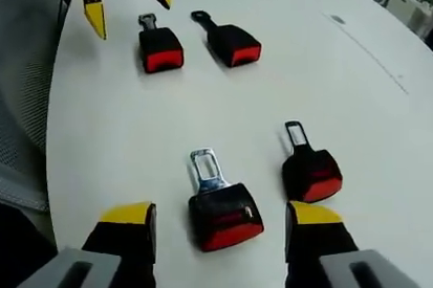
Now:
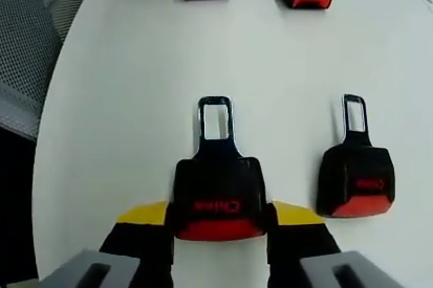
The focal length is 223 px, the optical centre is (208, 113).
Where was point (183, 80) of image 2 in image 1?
[166, 139]
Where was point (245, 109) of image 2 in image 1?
[218, 150]
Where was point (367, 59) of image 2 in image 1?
[295, 89]
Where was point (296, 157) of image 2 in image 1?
[263, 173]
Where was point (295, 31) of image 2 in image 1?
[236, 84]
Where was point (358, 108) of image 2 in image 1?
[297, 129]
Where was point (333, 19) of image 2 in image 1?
[266, 65]
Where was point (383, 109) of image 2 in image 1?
[316, 123]
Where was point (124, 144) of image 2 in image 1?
[135, 196]
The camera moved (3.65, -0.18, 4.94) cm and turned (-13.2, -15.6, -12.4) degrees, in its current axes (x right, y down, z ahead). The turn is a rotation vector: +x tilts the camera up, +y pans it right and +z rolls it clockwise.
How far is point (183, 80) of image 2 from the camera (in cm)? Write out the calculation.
In image 1: (166, 139)
Lens distortion: small
With the camera's turn undone = (166, 139) rotated by (13.2, 15.6, 12.4) degrees = (228, 85)
Parallax in x = 228 − 183 = 45 px
Pixels from centre = 228 − 208 = 20 px
Depth = (focal length × move right − pixels from centre × move ahead) / parallax = (223 × 3.65 − 20 × 4.94) / 45 = (813.95 − 98.8) / 45 = 715.15 / 45 = 15.9 cm
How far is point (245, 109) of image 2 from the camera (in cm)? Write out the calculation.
In image 1: (218, 150)
Lens distortion: small
With the camera's turn undone = (218, 150) rotated by (13.2, 15.6, 12.4) degrees = (277, 107)
Parallax in x = 277 − 245 = 32 px
Pixels from centre = 277 − 208 = 69 px
Depth = (focal length × move right − pixels from centre × move ahead) / parallax = (223 × 3.65 − 69 × 4.94) / 32 = (813.95 − 340.86) / 32 = 473.09 / 32 = 14.8 cm
